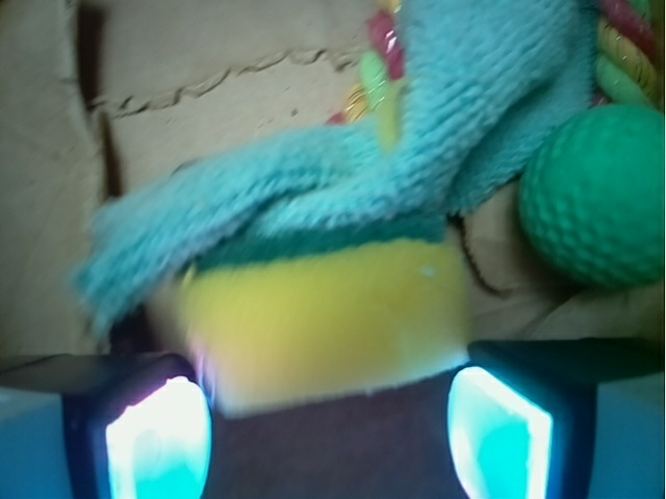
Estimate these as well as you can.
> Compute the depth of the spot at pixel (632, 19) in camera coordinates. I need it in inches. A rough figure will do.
Estimated at 3 in.
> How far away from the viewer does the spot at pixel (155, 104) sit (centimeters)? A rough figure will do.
Roughly 10 cm.
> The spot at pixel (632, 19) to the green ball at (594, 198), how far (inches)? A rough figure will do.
Just about 2 in.
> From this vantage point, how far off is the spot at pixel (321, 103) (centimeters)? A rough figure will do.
Estimated at 10 cm.
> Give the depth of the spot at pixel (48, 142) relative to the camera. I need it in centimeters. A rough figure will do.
Roughly 11 cm.
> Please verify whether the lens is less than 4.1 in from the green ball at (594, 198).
Yes.
